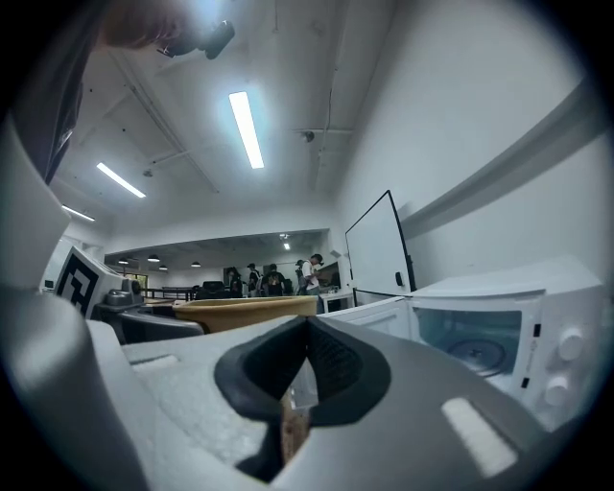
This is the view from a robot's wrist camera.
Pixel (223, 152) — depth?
It's about 226.3 centimetres away.
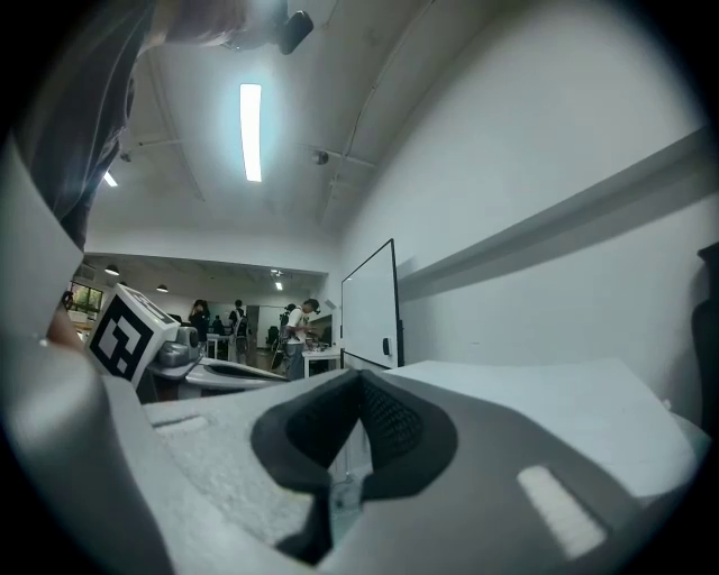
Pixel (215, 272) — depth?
It's about 422.0 centimetres away.
